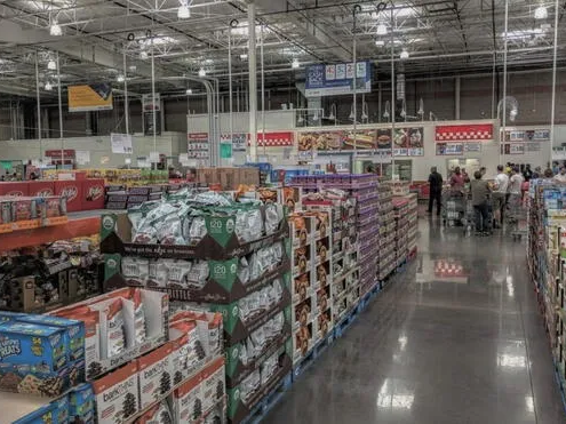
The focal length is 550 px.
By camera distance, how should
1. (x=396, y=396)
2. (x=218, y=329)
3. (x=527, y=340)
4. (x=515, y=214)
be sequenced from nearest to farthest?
(x=218, y=329), (x=396, y=396), (x=527, y=340), (x=515, y=214)

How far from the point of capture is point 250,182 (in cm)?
951

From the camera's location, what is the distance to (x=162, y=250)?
3.70 m

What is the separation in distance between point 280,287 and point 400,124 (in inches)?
711

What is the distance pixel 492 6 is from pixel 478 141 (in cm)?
624

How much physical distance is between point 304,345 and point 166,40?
52.5 feet

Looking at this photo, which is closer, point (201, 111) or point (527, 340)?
point (527, 340)

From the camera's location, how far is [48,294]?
354 cm

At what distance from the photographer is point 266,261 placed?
423cm

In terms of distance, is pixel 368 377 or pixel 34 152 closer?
pixel 368 377

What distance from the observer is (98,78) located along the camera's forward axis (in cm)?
2500

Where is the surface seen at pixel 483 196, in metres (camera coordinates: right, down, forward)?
(5.05, -0.40, 13.97)

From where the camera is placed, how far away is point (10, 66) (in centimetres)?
2166

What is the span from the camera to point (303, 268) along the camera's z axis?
5.18 metres

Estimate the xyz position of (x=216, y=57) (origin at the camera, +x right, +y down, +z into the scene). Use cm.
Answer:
(-263, -611, 2164)

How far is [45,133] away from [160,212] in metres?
30.6

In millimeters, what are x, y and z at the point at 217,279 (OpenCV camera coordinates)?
(-426, 441, 3570)

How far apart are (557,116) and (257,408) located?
23474 mm

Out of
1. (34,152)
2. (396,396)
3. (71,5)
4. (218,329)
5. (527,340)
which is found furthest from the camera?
(34,152)

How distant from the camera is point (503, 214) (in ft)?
53.7

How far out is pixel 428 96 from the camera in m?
25.6

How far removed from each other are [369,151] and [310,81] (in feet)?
22.4

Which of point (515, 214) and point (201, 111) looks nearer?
point (515, 214)
